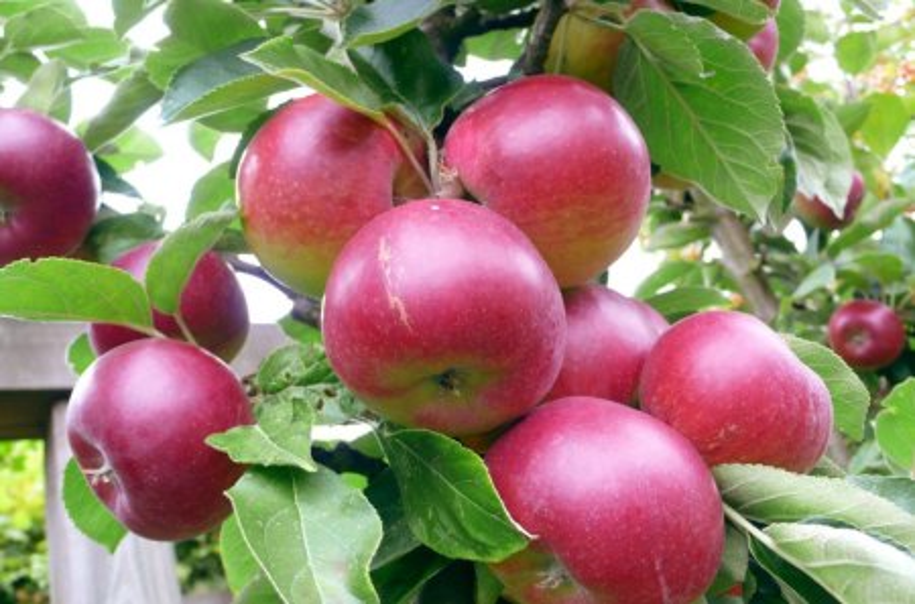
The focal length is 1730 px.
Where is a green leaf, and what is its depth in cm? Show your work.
Position in the image: (704, 110)
Edges: (635, 17), (769, 202)
Size in pixels = √((769 − 635)² + (202 − 17)²) = 228 px
Actual size ≈ 8.1 cm
Depth = focal length × actual size ÷ size in pixels = 1730 × 8.1 ÷ 228 = 61.5 cm
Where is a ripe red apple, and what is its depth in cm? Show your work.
Position in the image: (444, 318)
Edges: (340, 257), (552, 381)
Size in pixels = √((552 − 340)² + (381 − 257)²) = 246 px
Actual size ≈ 7.4 cm
Depth = focal length × actual size ÷ size in pixels = 1730 × 7.4 ÷ 246 = 52.0 cm
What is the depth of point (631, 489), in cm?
51.7
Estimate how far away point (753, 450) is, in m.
0.552
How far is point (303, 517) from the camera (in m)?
0.520
